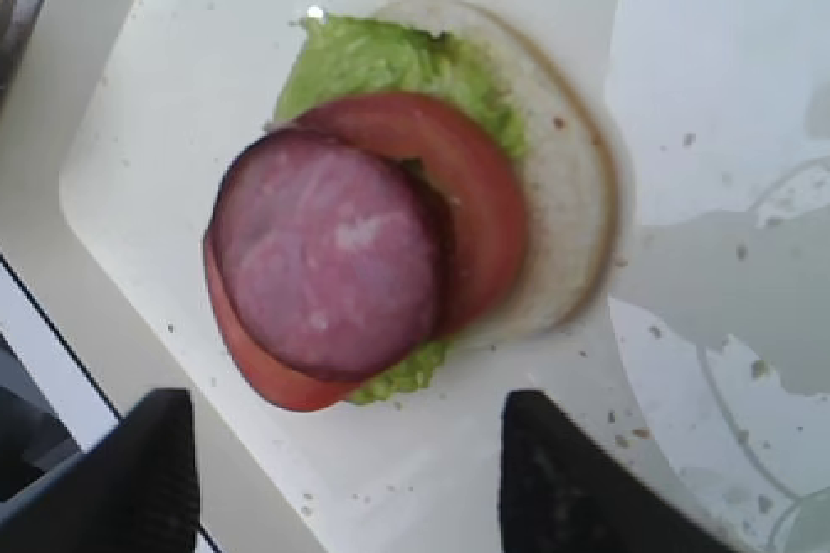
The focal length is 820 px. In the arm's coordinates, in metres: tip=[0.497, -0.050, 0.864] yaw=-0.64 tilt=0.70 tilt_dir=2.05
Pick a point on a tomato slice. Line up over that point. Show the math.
Tomato slice: pixel (400, 126)
Where the gripper would land: (577, 342)
Offset right in the picture ≈ -0.026 m
Offset up in the picture ≈ 0.049 m
Picture right, in the arm's axes = (cos(yaw), sin(yaw)) = (cos(-0.64), sin(-0.64)) = (0.802, -0.597)
Picture up, in the arm's axes = (-sin(yaw), cos(yaw)) = (0.597, 0.802)
Move = offset right × picture right + offset up × picture up = -0.026 × (0.802, -0.597) + 0.049 × (0.597, 0.802) = (0.008, 0.055) m
Goal = tip + move = (0.497, -0.050) + (0.008, 0.055) = (0.505, 0.005) m
Distance to move = √(0.008² + 0.055²) = 0.056 m
Lined up to begin with (within 0.02 m)? 0.056 ≥ 0.02, so no
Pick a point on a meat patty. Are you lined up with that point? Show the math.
Meat patty: pixel (325, 234)
Where the gripper would land: (577, 342)
Offset right in the picture ≈ -0.039 m
Offset up in the picture ≈ 0.026 m
Picture right, in the arm's axes = (cos(yaw), sin(yaw)) = (cos(-0.64), sin(-0.64)) = (0.802, -0.597)
Picture up, in the arm's axes = (-sin(yaw), cos(yaw)) = (0.597, 0.802)
Move = offset right × picture right + offset up × picture up = -0.039 × (0.802, -0.597) + 0.026 × (0.597, 0.802) = (-0.016, 0.044) m
Goal = tip + move = (0.497, -0.050) + (-0.016, 0.044) = (0.481, -0.006) m
Distance to move = √((-0.016)² + 0.044²) = 0.047 m
Lined up (within 0.02 m)? 0.047 ≥ 0.02, so no
